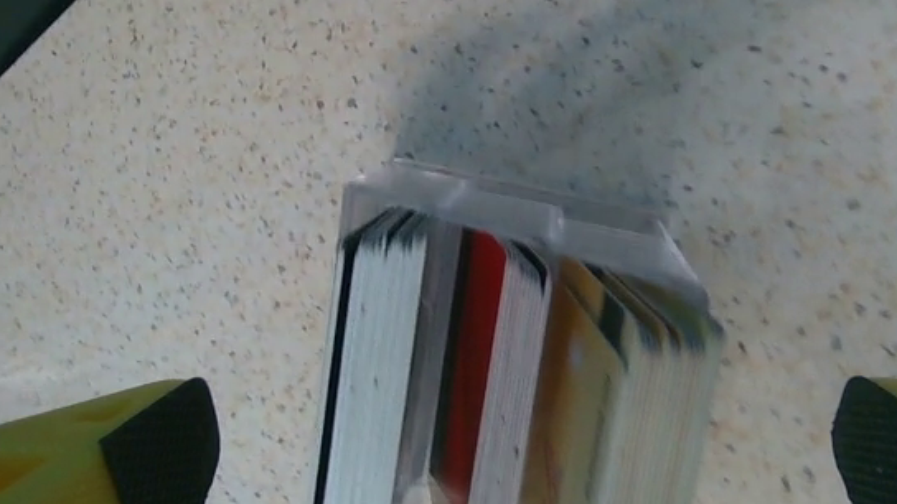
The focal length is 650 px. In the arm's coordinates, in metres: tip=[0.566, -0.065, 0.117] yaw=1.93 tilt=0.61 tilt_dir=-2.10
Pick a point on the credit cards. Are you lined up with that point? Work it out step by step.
Credit cards: pixel (513, 412)
Where the gripper would land if it went straight down: (591, 354)
Offset right in the picture ≈ -0.017 m
Offset up in the picture ≈ -0.015 m
Picture right, in the arm's axes = (cos(yaw), sin(yaw)) = (cos(1.93), sin(1.93)) = (-0.352, 0.936)
Picture up, in the arm's axes = (-sin(yaw), cos(yaw)) = (-0.936, -0.352)
Move = offset right * picture right + offset up * picture up = -0.017 * (-0.352, 0.936) + (-0.015) * (-0.936, -0.352) = (0.020, -0.011) m
Goal = tip + move = (0.566, -0.065) + (0.020, -0.011) = (0.586, -0.076) m
Length of the move = sqrt(0.020^2 + (-0.011)^2) = 0.023 m
Lined up (within 0.02 m)? 0.023 >= 0.02, so no
